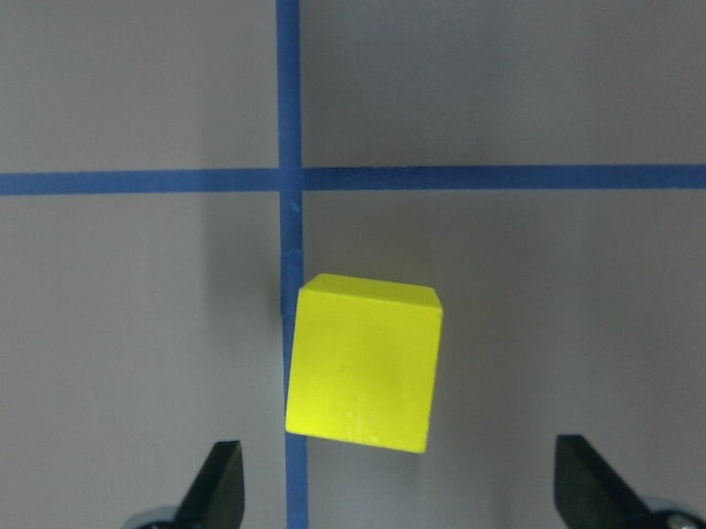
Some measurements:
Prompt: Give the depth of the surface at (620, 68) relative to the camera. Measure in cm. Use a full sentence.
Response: The surface at (620, 68) sits 20.5 cm from the camera.

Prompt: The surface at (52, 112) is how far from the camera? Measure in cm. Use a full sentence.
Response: Looking through the camera, the surface at (52, 112) is about 22.3 cm away.

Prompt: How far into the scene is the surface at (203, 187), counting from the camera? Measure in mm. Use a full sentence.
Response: The camera is separated from the surface at (203, 187) by 222 mm.

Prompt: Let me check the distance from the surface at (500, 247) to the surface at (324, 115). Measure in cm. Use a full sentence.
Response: The distance from the surface at (500, 247) to the surface at (324, 115) is 9.2 cm.

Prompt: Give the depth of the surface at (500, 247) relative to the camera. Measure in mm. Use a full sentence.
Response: In this image, the depth of the surface at (500, 247) is roughly 215 mm.

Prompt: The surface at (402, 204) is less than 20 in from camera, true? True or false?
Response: True

